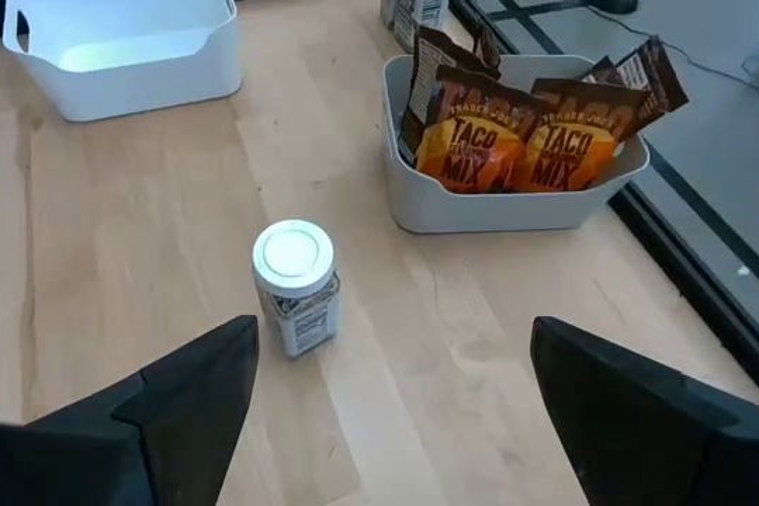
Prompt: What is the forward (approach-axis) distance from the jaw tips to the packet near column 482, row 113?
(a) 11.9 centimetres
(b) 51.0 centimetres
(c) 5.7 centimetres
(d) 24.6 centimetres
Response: (d) 24.6 centimetres

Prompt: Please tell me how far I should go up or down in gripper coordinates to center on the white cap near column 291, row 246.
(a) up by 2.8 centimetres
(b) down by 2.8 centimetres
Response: (b) down by 2.8 centimetres

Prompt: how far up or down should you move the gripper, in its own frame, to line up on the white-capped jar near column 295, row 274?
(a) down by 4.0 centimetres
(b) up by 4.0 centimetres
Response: (a) down by 4.0 centimetres

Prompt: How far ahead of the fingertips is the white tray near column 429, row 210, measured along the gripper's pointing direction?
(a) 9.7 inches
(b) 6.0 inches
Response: (a) 9.7 inches

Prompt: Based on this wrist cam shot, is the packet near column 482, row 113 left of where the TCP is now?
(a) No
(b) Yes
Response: (a) No

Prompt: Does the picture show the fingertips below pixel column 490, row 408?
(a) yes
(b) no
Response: (b) no

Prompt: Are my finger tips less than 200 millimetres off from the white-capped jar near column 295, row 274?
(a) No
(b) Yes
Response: (b) Yes

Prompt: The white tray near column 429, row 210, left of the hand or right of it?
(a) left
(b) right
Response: (b) right

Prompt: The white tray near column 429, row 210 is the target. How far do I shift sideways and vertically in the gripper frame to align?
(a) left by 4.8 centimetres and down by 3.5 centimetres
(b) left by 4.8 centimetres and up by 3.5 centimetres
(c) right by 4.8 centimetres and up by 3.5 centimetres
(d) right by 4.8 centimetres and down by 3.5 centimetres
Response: (d) right by 4.8 centimetres and down by 3.5 centimetres

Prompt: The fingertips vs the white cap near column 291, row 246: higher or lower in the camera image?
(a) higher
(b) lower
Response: (b) lower

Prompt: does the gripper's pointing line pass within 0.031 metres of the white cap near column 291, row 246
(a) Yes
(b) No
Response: (b) No

